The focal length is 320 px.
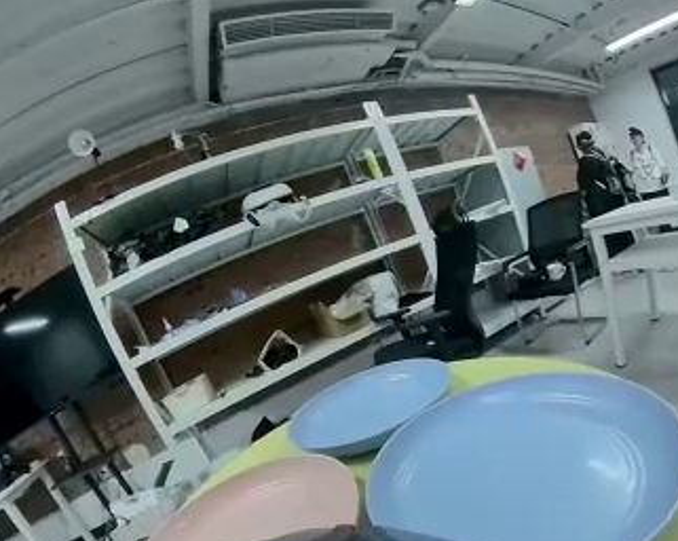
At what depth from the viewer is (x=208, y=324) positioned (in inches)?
65.63

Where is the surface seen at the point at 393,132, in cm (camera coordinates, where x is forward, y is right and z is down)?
(250.1, 40.5, -108.4)

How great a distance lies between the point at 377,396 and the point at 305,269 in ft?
6.894

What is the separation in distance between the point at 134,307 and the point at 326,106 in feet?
7.426

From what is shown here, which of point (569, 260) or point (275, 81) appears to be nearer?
point (569, 260)

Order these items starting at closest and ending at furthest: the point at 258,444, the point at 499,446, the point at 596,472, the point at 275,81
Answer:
the point at 596,472 < the point at 499,446 < the point at 258,444 < the point at 275,81

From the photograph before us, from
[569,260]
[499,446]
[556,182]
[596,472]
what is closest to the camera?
[596,472]

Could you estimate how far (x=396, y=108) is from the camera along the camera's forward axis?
310.0cm

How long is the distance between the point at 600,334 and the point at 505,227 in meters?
1.229

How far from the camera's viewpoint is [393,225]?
2793 mm

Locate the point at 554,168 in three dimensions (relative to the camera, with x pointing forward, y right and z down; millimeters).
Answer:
(3763, 2716, -1487)

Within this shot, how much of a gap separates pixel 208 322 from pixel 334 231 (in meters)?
1.338

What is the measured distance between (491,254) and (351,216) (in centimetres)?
130.8

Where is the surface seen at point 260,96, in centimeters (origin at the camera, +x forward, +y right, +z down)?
(256.7, -62.1, -142.1)

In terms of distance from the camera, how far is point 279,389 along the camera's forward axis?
2.295 m

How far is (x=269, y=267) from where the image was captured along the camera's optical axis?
2447mm

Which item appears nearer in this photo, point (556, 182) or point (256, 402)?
point (256, 402)

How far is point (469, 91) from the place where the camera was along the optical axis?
3.496m

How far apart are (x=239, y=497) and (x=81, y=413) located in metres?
2.109

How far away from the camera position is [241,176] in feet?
7.194

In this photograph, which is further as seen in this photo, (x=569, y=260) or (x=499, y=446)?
(x=569, y=260)

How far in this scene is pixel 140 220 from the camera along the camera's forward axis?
6.501ft

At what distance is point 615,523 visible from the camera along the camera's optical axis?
0.110m
